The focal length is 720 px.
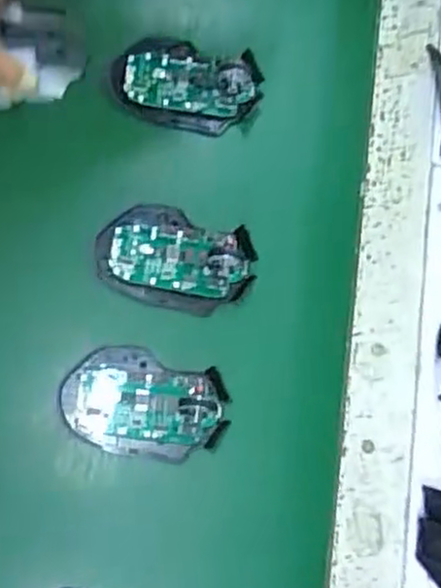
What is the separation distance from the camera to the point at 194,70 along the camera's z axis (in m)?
0.573

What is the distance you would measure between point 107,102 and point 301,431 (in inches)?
16.64

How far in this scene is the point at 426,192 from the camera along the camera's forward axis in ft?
1.902

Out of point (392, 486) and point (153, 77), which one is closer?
point (392, 486)

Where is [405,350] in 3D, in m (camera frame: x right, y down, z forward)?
(0.134, 0.042, 0.536)

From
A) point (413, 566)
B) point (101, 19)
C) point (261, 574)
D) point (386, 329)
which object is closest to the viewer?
point (413, 566)

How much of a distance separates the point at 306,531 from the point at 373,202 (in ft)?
1.281

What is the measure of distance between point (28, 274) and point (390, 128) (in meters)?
0.317

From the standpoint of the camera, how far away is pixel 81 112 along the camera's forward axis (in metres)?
0.569

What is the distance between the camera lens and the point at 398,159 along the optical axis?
58.5 cm

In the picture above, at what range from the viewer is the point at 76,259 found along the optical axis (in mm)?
613

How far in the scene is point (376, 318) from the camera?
54.4cm

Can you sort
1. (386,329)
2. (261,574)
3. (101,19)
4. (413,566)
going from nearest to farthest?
(413,566) < (386,329) < (101,19) < (261,574)

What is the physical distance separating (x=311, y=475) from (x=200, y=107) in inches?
16.79

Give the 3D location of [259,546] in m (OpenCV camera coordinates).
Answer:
(0.043, 0.279, 0.781)

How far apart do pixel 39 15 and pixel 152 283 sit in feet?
0.727

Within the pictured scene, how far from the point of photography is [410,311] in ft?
1.790

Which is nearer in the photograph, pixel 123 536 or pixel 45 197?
pixel 45 197

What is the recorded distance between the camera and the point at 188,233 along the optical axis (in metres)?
0.532

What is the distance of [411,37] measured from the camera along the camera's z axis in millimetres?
620

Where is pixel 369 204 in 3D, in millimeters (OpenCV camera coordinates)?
(113, -67, 573)

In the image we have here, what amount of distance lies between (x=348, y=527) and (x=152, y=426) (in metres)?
0.151
